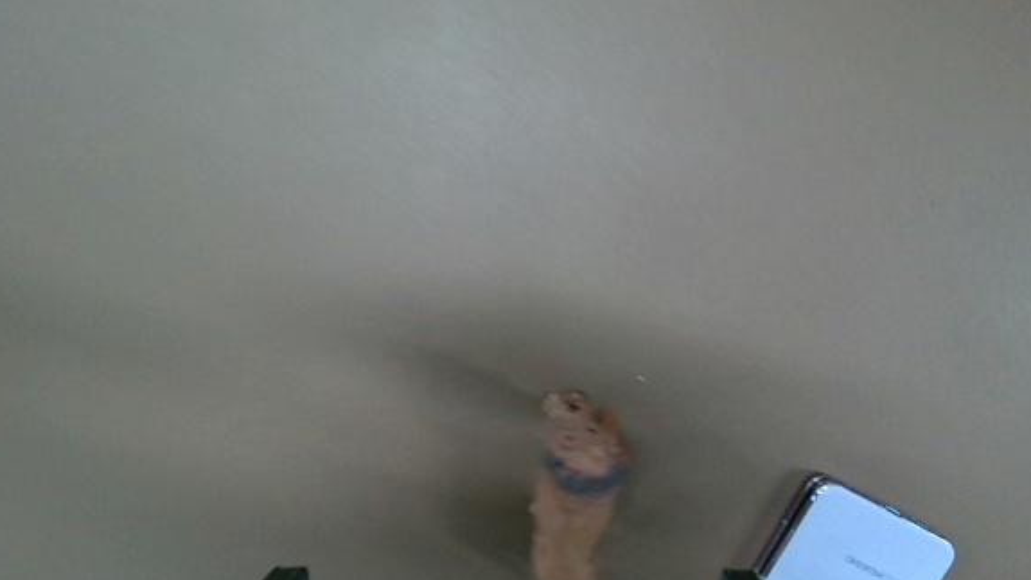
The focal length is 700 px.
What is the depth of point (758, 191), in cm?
30.8
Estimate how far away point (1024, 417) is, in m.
0.329
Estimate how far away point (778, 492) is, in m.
0.331
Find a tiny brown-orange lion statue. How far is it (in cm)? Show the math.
Pixel: (579, 521)
Endpoints: (533, 502), (613, 512)
Apparent size = sqrt((613 - 533)^2 + (512 - 502)^2) = 81 px
Real size: about 3.3 cm
Distance from the camera = focal length * real size / apparent size = 700 * 3.3 / 81 = 28.5 cm
